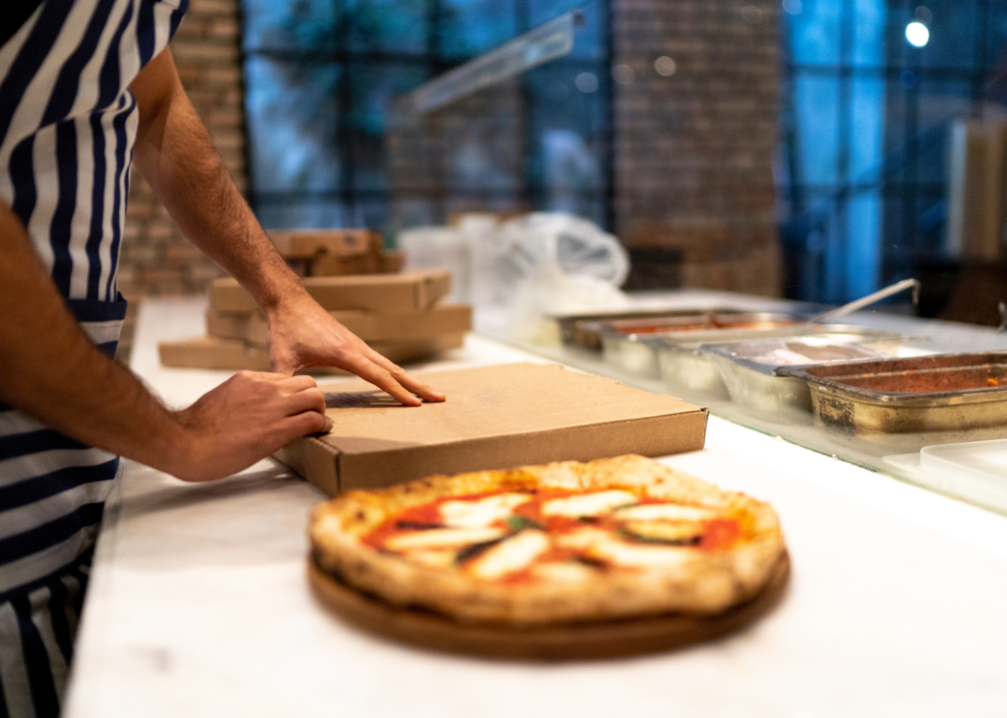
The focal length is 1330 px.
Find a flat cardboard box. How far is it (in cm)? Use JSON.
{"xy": [489, 427], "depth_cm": 109.0}
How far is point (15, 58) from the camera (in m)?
0.989
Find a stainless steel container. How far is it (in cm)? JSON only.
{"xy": [707, 377], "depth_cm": 139.0}
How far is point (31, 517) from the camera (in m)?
1.023
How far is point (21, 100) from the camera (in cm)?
101.0
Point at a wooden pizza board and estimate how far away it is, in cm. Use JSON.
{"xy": [542, 638], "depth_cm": 78.7}
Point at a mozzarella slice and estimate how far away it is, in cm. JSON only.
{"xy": [441, 538], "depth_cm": 89.5}
